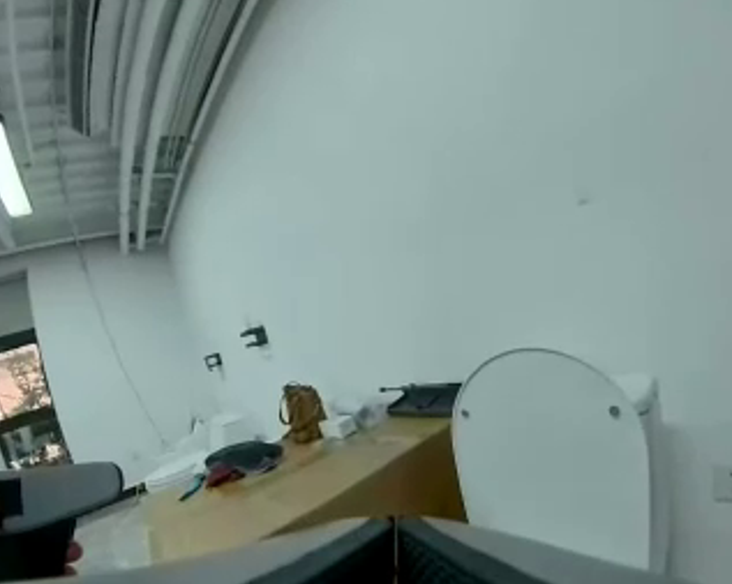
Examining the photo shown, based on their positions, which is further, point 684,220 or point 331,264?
point 331,264

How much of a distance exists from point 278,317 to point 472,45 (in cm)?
136.5

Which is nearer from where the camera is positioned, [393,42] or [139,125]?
[393,42]

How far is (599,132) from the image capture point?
1.839ft

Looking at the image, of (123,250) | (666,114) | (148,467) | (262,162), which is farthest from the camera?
(123,250)

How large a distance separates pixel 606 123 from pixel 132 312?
12.688 ft

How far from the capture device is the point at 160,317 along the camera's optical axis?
10.898 feet

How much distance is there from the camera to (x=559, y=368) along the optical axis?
0.474m

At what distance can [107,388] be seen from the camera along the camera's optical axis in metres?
2.861

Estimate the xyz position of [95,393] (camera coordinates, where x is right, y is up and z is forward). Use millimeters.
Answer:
(-2574, -876, 2789)

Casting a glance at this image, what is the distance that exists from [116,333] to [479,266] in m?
3.550

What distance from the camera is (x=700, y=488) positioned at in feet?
1.457

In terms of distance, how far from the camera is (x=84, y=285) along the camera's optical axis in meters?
3.009

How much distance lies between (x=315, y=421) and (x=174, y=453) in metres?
2.057

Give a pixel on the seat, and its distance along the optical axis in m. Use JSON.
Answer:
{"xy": [553, 451], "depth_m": 0.477}

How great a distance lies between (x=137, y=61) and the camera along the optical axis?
1.442 m

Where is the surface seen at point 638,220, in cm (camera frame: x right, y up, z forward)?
(48.5, 14.4, 52.8)

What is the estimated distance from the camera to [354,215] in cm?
113.6
